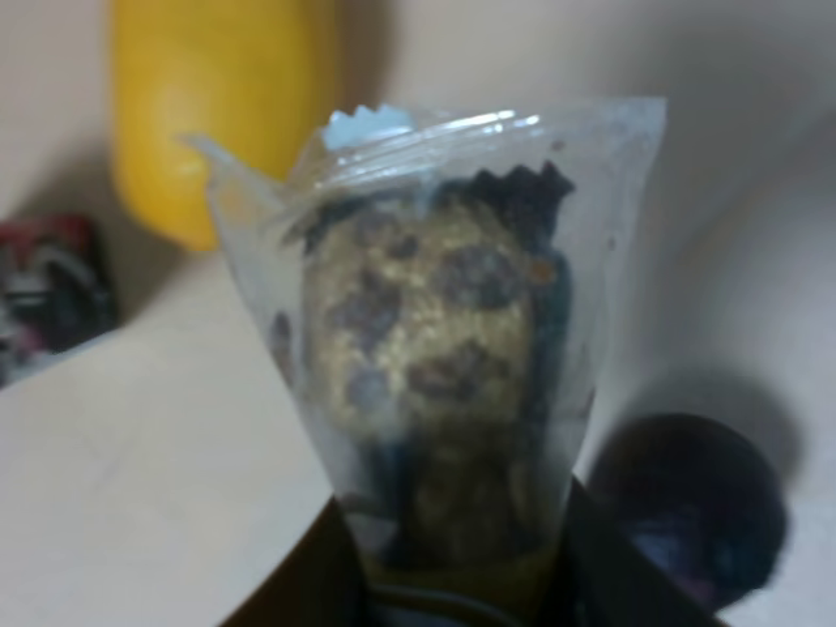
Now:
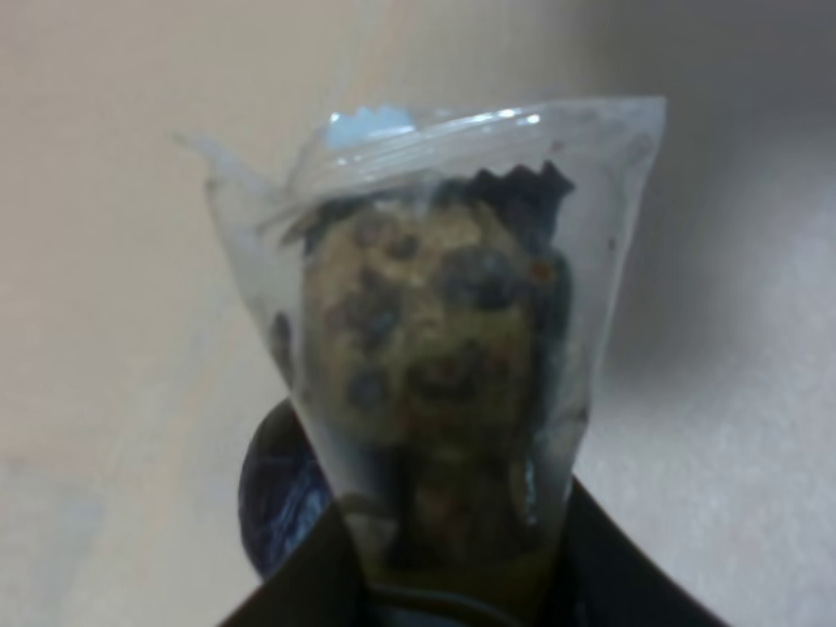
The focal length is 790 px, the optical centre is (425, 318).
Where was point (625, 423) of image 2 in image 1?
out of view
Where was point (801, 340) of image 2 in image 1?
out of view
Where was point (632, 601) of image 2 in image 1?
on the gripper
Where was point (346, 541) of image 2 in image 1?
on the gripper
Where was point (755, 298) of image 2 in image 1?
out of view
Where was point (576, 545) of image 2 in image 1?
on the gripper
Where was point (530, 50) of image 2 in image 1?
out of view
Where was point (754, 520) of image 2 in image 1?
out of view
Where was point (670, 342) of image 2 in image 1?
out of view
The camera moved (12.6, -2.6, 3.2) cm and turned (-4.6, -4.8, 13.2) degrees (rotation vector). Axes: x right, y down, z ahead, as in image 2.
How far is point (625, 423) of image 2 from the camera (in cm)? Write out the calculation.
Match in image 1: out of view, so can't triangulate
Depth ≈ 22.2 cm
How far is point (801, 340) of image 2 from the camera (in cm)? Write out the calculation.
Match in image 1: out of view, so can't triangulate
Depth ≈ 21.6 cm
